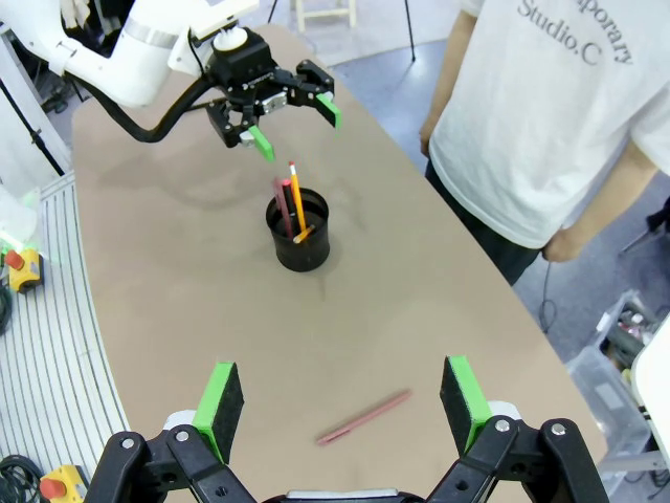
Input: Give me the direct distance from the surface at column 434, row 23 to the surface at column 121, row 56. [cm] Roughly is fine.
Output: Best guess: 292cm.
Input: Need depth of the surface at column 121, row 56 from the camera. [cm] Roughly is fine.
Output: I'd estimate 39cm.
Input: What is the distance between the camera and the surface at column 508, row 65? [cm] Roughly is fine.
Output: Looks like 51cm.
